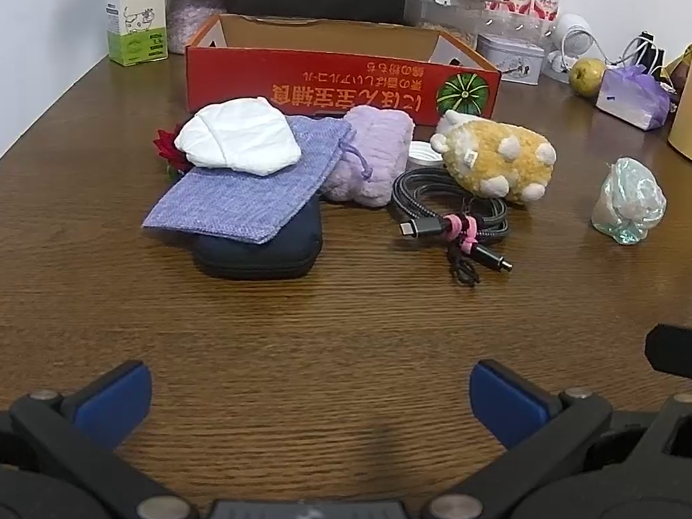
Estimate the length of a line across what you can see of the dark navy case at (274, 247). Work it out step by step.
Actual size ≈ 7.2 cm
Edges: (202, 271), (322, 232)
Size in the image = √((322 - 202)² + (271 - 232)²) = 126 px
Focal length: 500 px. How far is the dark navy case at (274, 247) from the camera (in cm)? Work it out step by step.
Distance = focal length × actual size / size in the image = 500 × 7.2 / 126 = 28.6 cm
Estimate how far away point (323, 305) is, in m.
0.274
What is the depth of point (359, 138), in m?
0.364
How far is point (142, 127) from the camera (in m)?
0.466
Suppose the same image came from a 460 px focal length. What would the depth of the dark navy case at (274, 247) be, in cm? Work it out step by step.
Distance = focal length × actual size / size in the image = 460 × 7.2 / 126 = 26.3 cm
